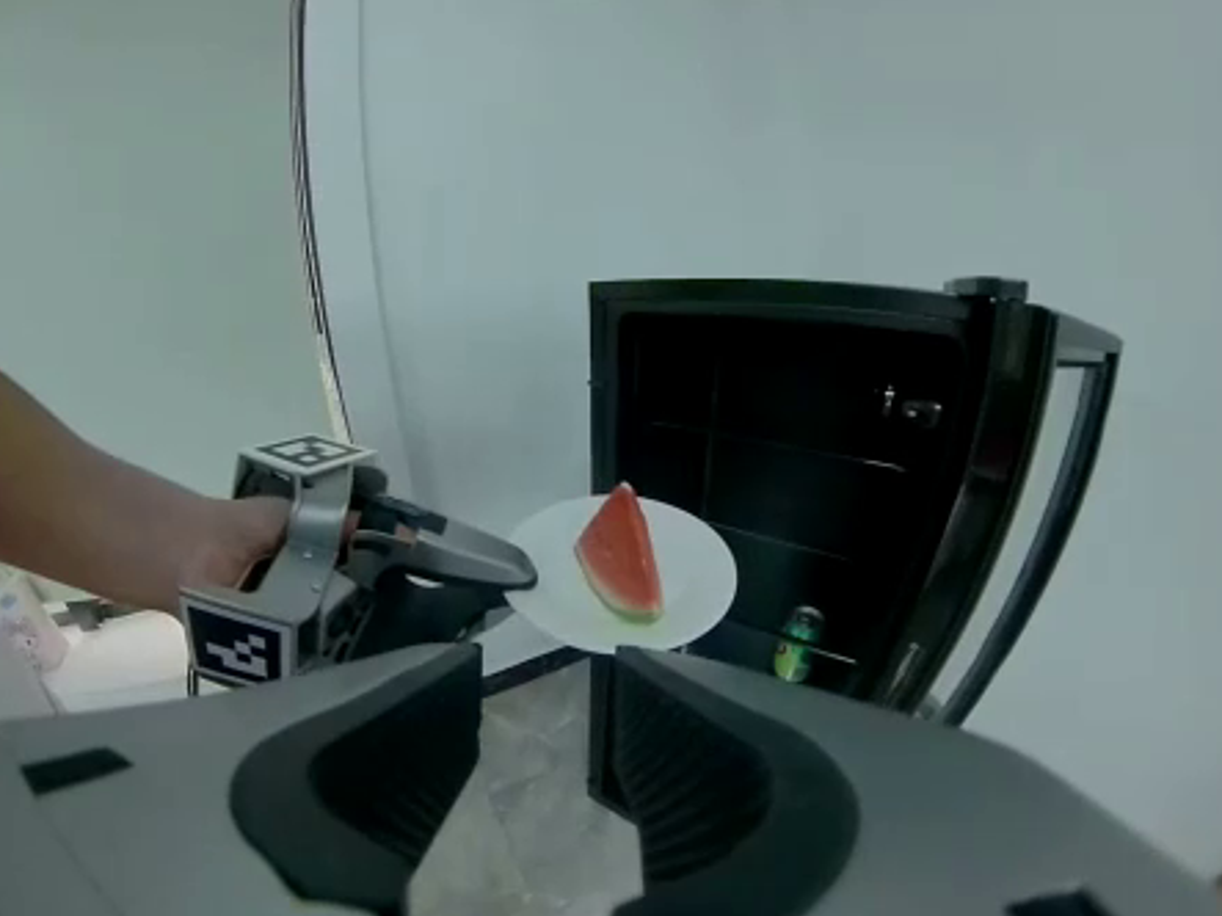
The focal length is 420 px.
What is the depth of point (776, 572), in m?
0.648
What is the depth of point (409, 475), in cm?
81.0
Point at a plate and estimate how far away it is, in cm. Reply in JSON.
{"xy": [685, 580], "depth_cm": 23.6}
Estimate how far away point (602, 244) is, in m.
0.824
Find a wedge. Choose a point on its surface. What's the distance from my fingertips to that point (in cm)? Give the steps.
Where the fingertips would meet: at (530, 646), depth ≈ 10.7 cm
Wedge: at (622, 558), depth ≈ 22.7 cm
Forward = object depth - fingertip depth = 22.7 - 10.7 = 12.0 cm
Right of the fingertips ≈ 4.4 cm
Down from the fingertips ≈ 0.8 cm
Straight-line distance = √(forward² + right² + down²) = √(12.0² + 4.4² + 0.8²) = 12.8 cm
